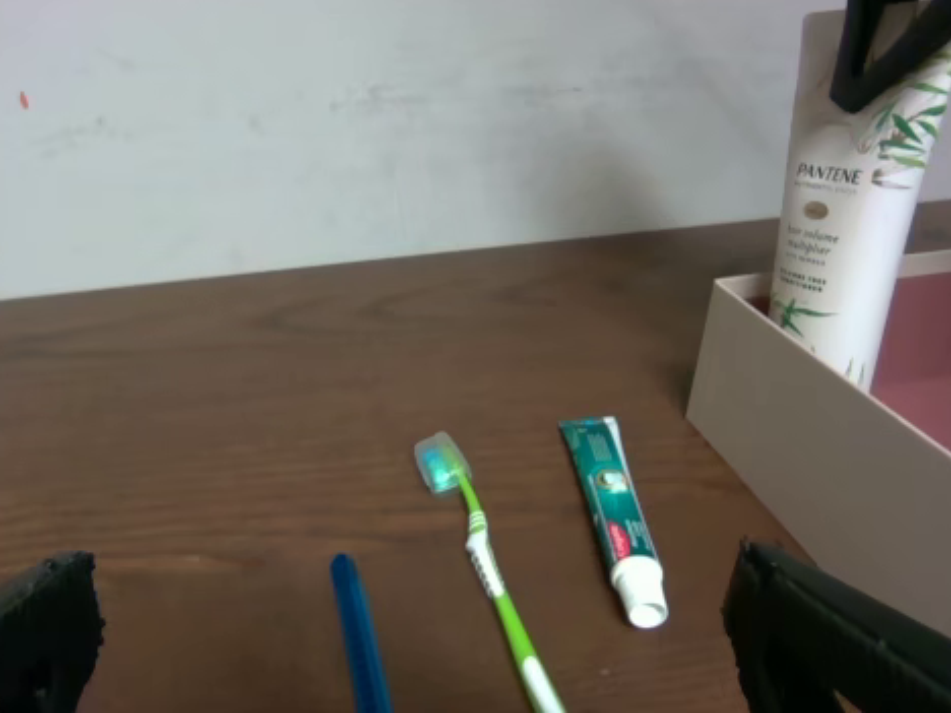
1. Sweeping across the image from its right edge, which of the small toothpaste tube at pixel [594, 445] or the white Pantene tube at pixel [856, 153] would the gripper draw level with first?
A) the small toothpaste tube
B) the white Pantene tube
B)
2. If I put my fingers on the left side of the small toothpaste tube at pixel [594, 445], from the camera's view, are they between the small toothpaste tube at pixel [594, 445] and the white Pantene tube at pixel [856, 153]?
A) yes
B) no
B)
